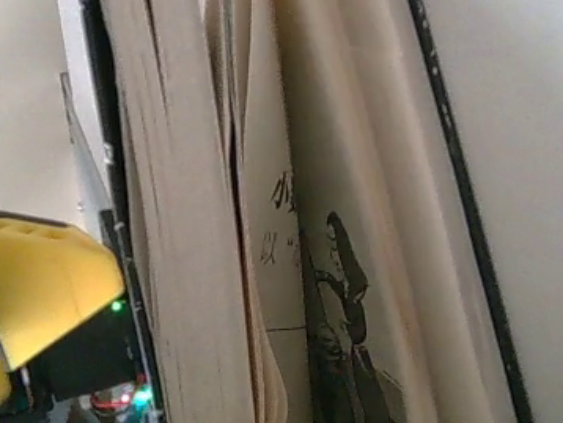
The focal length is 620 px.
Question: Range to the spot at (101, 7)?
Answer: 66 millimeters

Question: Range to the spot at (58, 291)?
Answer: 211 millimeters

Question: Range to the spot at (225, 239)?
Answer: 70 millimeters

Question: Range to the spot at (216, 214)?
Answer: 70 millimeters

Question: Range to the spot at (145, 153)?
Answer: 66 millimeters

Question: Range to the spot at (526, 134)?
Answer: 74 millimeters

